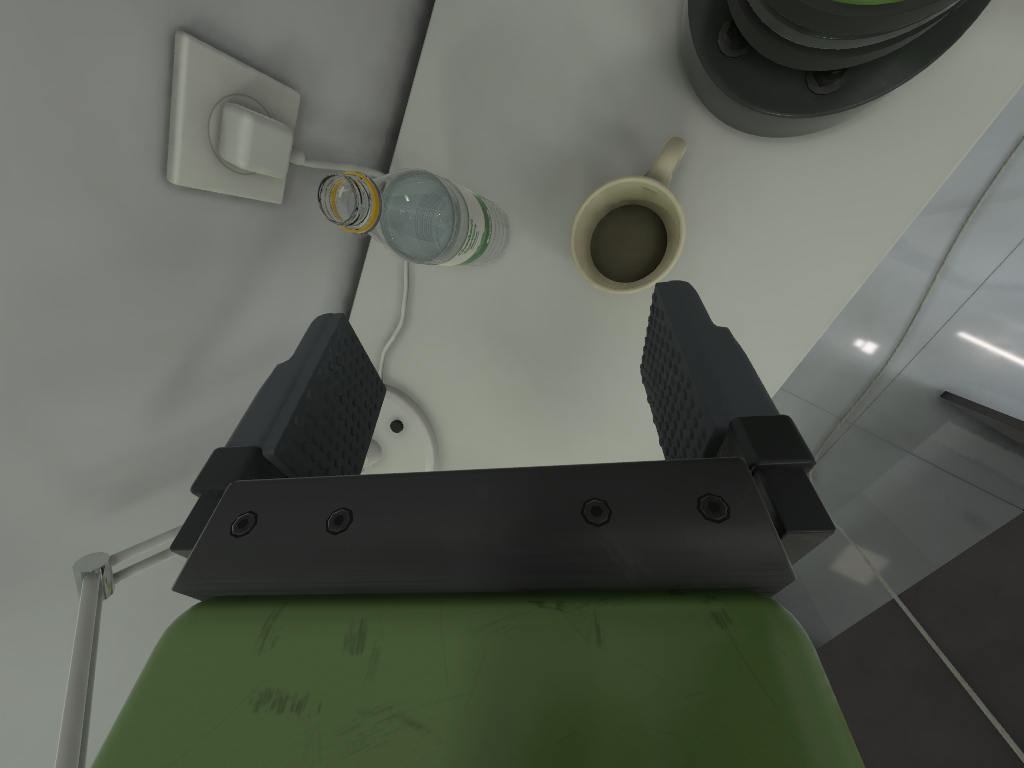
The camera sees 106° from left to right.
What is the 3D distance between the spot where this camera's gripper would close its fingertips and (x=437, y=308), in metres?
0.33

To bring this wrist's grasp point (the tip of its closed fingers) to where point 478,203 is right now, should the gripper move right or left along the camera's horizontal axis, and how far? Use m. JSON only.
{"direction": "left", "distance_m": 0.024}

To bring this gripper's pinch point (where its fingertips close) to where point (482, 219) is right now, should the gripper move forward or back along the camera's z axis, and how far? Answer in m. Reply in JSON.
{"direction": "forward", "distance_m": 0.183}

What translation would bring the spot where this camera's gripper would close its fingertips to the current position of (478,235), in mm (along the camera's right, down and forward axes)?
(-24, -106, 181)

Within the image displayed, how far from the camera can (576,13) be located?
0.33 m

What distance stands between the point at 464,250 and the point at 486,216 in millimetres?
43

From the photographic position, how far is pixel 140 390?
0.30m

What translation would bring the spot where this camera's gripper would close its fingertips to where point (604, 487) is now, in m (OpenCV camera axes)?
(0.019, 0.031, -0.067)

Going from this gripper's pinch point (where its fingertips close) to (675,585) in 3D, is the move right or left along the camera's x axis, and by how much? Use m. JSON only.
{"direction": "right", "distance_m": 0.026}

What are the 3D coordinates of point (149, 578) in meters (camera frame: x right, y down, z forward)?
(-0.389, 0.209, 0.413)

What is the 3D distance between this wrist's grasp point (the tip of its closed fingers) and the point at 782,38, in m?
0.27

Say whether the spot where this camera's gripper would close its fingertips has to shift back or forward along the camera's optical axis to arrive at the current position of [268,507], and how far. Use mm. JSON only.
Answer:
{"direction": "back", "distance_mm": 61}

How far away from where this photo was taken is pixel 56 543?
0.30 meters

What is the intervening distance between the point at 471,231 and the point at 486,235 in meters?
0.03

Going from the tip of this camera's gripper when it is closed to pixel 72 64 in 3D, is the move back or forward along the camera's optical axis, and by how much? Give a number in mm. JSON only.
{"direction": "forward", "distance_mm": 62}

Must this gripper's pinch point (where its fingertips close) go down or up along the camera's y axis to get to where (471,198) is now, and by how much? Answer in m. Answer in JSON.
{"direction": "up", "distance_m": 0.132}

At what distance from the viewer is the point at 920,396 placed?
3.220 feet

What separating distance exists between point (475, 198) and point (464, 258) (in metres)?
0.05

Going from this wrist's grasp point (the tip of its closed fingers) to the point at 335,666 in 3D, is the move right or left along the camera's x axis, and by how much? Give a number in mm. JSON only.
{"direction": "left", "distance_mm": 20}

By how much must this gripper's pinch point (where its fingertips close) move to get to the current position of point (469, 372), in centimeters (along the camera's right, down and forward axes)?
(-4.6, 0.0, 31.8)
